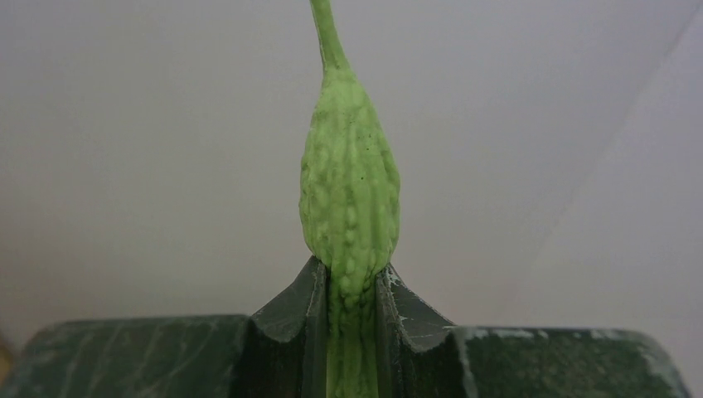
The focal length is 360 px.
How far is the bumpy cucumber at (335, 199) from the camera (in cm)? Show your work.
Real span ≈ 3.1 cm
Opposite edges: (300, 199), (399, 199)
Span in the image = 399 - 300 = 99 px
Distance = focal length × real span / span in the image = 360 × 3.1 / 99 = 11.3 cm
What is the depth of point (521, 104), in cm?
29.4
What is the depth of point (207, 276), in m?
0.363
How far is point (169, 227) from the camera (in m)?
0.315
